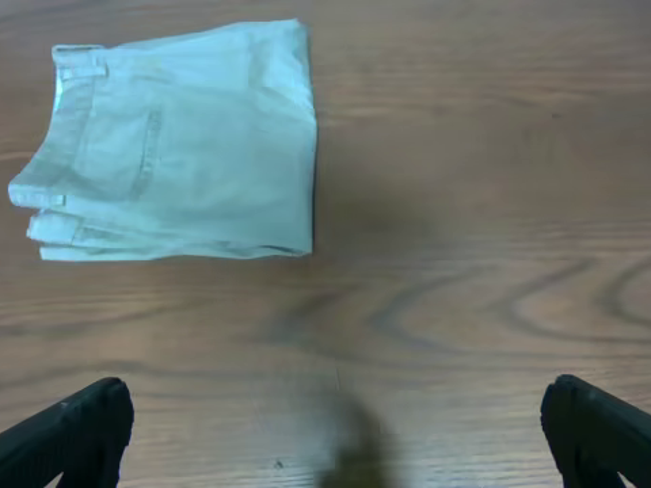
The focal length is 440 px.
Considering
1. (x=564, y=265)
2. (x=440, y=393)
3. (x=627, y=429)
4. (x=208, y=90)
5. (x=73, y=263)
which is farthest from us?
(x=208, y=90)

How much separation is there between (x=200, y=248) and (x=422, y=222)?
0.216 m

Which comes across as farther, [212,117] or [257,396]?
[212,117]

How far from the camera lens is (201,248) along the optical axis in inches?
16.64

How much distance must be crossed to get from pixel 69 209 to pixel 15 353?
0.478 feet

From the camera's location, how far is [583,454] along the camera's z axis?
0.266 feet

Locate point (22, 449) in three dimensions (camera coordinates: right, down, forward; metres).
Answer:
(-0.044, 0.030, 0.065)

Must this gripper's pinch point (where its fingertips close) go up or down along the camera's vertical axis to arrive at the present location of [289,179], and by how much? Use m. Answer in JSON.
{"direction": "up", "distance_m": 0.096}

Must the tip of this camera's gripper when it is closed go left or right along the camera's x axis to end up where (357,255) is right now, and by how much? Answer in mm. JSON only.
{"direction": "right", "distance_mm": 29}

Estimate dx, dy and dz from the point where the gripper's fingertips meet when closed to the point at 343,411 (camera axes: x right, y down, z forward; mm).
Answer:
(14, 110, 281)

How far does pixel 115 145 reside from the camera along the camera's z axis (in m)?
0.452

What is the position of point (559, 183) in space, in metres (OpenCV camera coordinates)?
(0.236, -0.061, 0.435)

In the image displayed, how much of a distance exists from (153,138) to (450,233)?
314 millimetres

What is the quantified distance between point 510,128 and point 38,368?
1.709 feet

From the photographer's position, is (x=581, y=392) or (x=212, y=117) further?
(x=212, y=117)

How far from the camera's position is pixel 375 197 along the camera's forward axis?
1.461ft

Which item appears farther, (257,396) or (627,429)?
(257,396)

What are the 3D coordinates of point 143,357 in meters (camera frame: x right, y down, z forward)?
(-0.166, 0.104, 0.405)

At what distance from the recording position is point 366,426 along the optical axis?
0.371 meters

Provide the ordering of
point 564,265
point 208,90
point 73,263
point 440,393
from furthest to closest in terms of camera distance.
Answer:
point 208,90
point 73,263
point 564,265
point 440,393

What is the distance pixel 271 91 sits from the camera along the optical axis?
47.3 centimetres

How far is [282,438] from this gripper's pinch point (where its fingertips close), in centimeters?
30.9

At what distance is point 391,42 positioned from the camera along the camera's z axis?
513 mm

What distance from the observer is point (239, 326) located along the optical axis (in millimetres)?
409

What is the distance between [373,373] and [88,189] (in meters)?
0.313

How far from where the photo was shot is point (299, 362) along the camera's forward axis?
15.49 inches

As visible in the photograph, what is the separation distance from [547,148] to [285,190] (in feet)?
0.900
